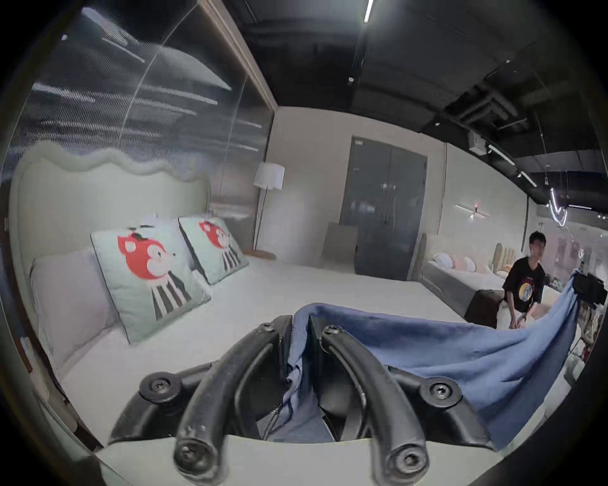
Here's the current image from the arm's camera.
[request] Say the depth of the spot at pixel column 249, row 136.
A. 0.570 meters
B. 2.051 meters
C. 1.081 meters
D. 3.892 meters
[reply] B
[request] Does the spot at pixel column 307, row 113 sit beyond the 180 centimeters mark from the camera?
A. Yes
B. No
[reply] A
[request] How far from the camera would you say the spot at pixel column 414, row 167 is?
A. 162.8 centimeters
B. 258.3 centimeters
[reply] B
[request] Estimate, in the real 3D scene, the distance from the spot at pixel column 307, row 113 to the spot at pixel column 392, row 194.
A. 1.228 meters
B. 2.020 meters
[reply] B
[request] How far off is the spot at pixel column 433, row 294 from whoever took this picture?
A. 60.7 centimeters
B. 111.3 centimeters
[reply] B
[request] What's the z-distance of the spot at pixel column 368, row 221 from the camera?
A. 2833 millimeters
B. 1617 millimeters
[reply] A
